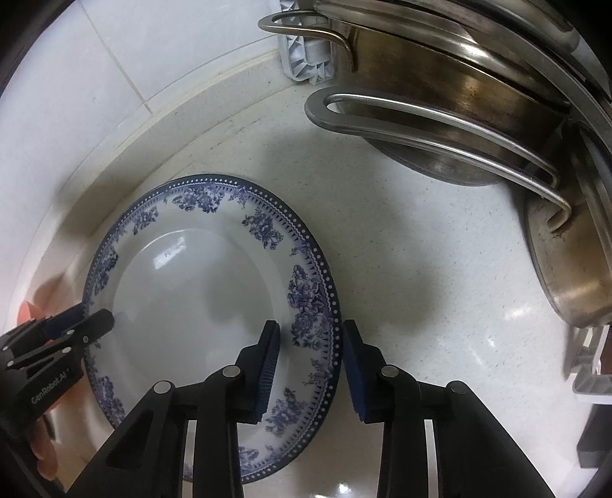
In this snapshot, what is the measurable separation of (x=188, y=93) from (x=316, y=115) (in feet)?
0.498

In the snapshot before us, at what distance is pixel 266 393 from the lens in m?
0.080

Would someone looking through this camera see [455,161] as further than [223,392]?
Yes

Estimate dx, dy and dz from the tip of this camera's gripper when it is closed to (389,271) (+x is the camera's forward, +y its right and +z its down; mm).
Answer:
(1, 45, -32)

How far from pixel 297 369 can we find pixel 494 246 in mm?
150

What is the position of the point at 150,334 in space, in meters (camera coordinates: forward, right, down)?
(0.134, -0.113, 0.050)

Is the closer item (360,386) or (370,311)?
(360,386)

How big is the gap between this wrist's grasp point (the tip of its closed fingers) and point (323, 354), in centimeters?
2.3

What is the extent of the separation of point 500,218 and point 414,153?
0.274 feet

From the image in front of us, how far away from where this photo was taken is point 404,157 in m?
0.142

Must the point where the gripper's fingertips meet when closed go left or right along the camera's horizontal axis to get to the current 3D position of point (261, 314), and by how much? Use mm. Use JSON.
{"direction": "left", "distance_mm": 29}

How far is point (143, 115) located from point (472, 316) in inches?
11.43

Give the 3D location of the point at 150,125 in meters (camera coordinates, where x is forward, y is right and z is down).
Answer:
(0.142, -0.136, -0.118)

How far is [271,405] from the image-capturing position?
10.8 cm

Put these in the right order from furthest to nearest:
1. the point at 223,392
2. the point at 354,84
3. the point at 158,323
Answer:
the point at 158,323
the point at 354,84
the point at 223,392

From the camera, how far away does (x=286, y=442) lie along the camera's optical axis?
9.6 centimetres

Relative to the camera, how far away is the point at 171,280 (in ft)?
0.469

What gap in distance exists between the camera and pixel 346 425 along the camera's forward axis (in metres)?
0.107

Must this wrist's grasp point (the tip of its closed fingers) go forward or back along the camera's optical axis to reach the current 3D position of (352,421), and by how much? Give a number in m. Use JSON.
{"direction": "back", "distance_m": 0.022}

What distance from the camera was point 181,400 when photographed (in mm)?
64

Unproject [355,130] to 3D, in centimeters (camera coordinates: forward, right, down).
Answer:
(7.8, 1.8, -5.0)

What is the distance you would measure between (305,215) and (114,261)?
0.160 metres

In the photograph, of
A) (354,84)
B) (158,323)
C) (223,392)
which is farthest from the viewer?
(158,323)

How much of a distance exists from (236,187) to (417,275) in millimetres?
124

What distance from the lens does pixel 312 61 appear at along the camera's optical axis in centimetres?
15.8

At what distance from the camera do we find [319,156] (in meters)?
0.159

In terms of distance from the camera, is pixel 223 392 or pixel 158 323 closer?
pixel 223 392
